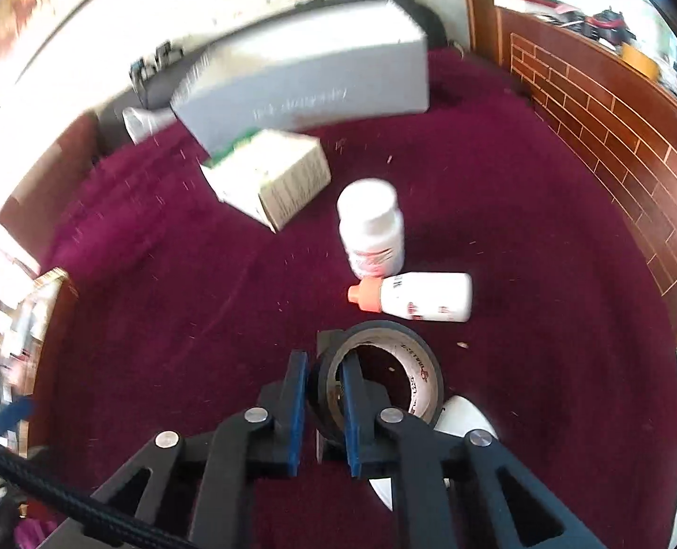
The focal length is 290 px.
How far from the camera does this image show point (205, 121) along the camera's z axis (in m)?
0.277

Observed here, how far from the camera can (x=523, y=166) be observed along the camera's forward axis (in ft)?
0.692

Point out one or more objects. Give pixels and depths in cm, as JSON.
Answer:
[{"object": "white pill bottle", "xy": [375, 228], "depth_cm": 14.6}, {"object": "orange cap", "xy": [368, 294], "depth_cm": 16.7}, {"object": "black tape roll", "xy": [424, 370], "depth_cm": 11.8}]

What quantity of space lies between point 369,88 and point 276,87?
9.4cm

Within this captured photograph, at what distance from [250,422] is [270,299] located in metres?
0.128

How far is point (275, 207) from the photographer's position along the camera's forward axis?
0.709 ft

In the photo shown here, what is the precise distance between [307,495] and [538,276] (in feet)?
0.640

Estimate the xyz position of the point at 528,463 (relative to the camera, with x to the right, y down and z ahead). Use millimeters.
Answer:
(104, 98, 104)

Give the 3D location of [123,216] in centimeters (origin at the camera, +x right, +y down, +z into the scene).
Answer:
(-30.8, -8.8, 32.8)

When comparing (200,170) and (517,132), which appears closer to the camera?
(517,132)

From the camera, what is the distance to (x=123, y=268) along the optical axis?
0.263m

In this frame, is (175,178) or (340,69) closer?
(340,69)

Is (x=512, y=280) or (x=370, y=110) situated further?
(x=370, y=110)

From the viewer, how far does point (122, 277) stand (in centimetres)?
25.5

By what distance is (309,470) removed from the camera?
130 mm

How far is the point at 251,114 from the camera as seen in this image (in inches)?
10.81

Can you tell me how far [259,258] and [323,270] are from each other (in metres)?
0.055

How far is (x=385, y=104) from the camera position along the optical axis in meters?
0.267
